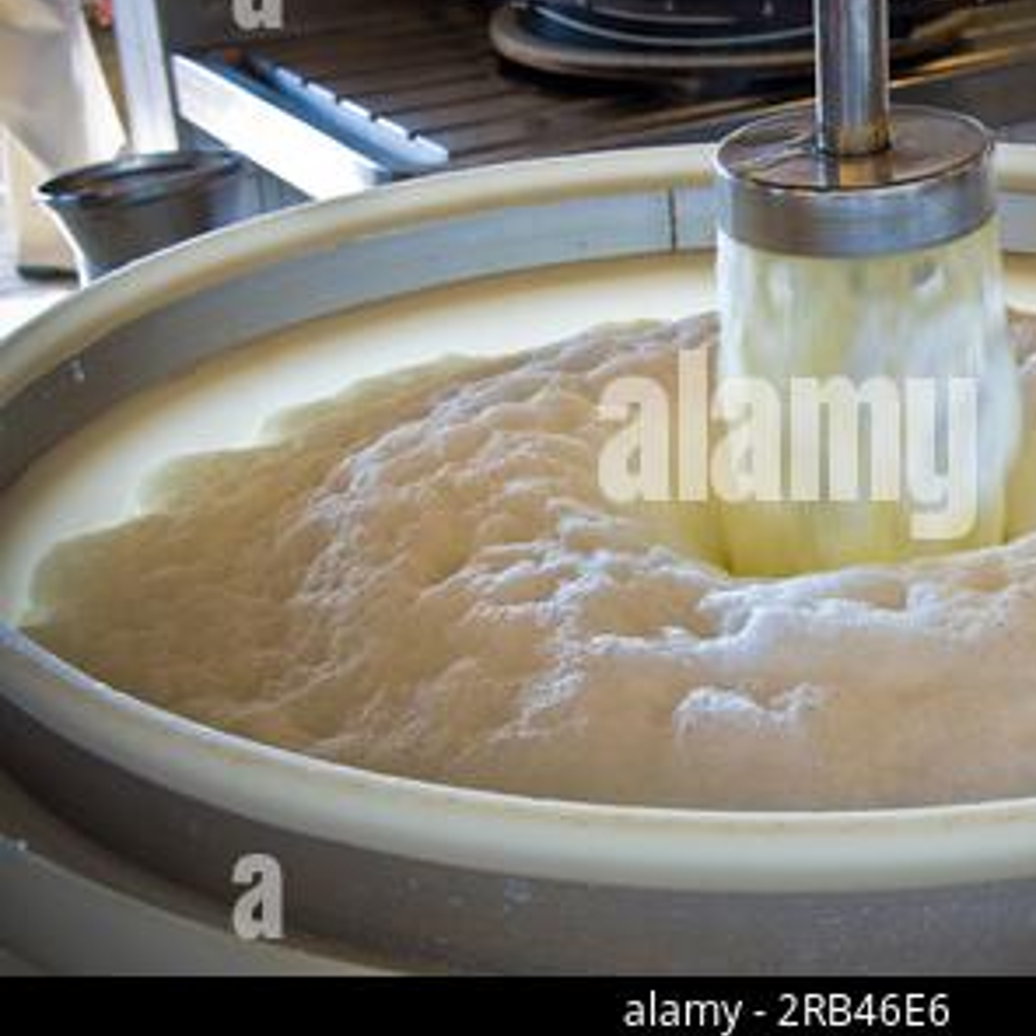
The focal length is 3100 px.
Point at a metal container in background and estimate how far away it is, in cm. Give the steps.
Position in the image: (145, 204)
Edge pixels: (61, 225), (246, 183)
Apparent size = √((246 - 61)² + (225 - 183)²) = 190 px
Physical size ≈ 19.0 cm
Distance = focal length · physical size / apparent size = 3100 · 19.0 / 190 = 310.0 cm
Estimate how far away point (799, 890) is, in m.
1.304
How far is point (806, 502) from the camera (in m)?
1.660
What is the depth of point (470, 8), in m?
3.976
